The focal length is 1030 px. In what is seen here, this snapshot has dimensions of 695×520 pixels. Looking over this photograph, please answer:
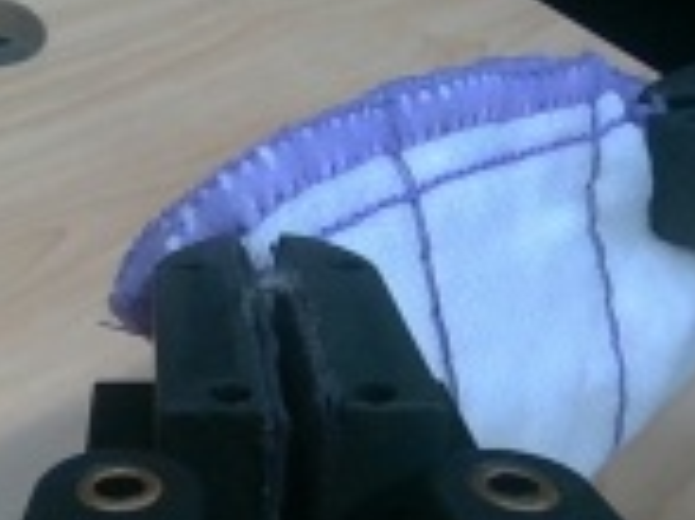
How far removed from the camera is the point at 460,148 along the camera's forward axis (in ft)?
0.408

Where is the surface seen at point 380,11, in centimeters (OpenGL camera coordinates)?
(1.2, 10.7, -45.7)

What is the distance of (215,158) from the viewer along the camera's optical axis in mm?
349

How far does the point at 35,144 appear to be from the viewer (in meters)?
0.327

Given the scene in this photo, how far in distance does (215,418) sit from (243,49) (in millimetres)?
344

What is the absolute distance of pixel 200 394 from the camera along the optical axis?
7.8 centimetres

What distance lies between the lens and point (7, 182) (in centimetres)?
31.1

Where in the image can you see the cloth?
(508,243)

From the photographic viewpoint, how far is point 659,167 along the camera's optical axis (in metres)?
0.172

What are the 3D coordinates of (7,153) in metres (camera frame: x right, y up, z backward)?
(-0.110, 0.035, -0.320)

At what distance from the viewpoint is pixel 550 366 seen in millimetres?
153

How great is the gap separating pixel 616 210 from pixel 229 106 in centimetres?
22.9

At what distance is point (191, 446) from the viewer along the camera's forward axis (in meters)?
0.077

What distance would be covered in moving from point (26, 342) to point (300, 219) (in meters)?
0.186
